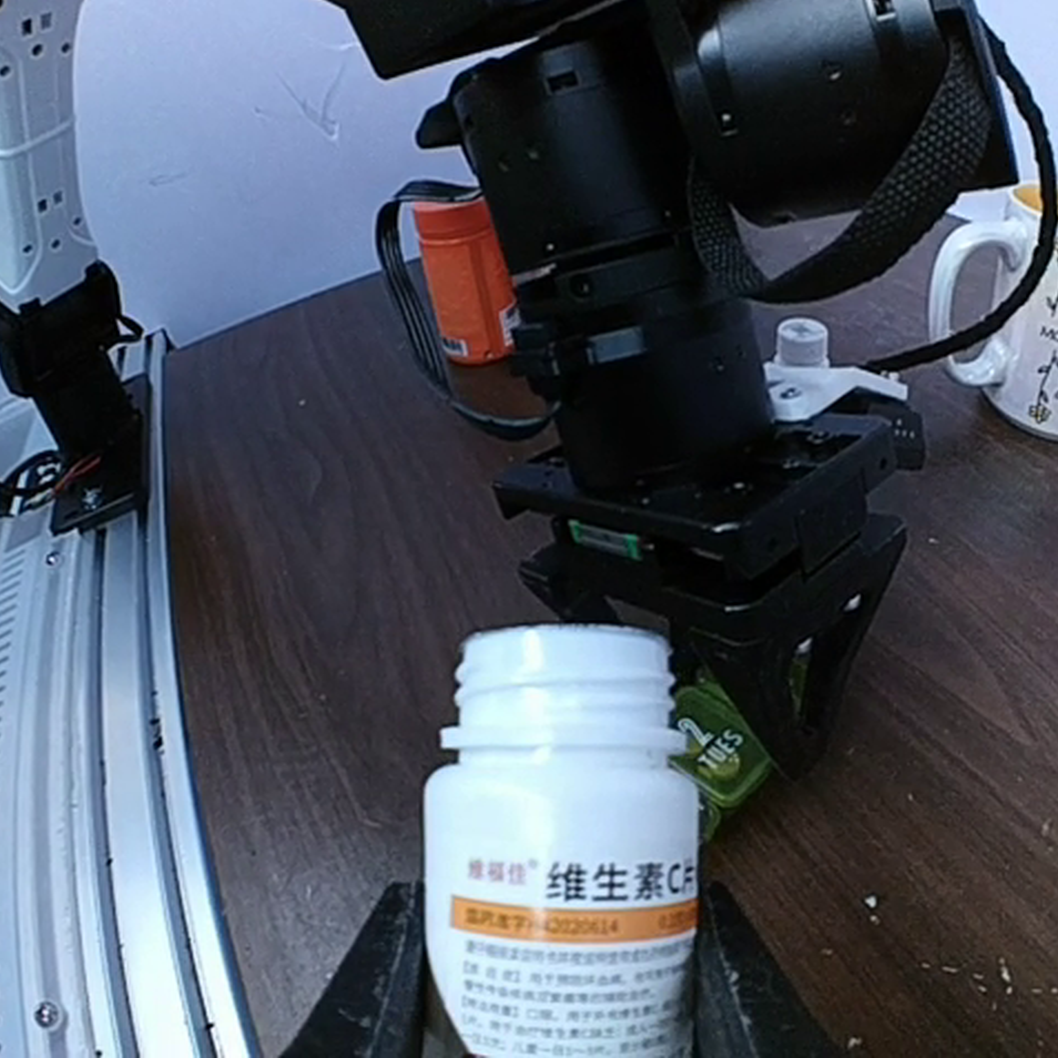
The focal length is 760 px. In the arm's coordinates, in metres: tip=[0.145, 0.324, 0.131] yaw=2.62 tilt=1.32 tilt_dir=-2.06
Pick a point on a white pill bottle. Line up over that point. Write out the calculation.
White pill bottle: pixel (560, 823)
Going straight down, the gripper lands at: (566, 924)
Offset right in the image ≈ 0.004 m
Offset up in the image ≈ 0.000 m
Image right, in the arm's axes = (cos(yaw), sin(yaw)) = (cos(2.62), sin(2.62)) = (-0.867, 0.498)
Image up, in the arm's axes = (-sin(yaw), cos(yaw)) = (-0.498, -0.867)
Move = offset right × image right + offset up × image up = 0.004 × (-0.867, 0.498) + 0.000 × (-0.498, -0.867) = (-0.003, 0.002) m
Target = tip + move = (0.145, 0.324) + (-0.003, 0.002) = (0.142, 0.326) m
Distance to move = √((-0.003)² + 0.002²) = 0.004 m
Already lined up (within 0.02 m)? 0.004 < 0.02, so yes
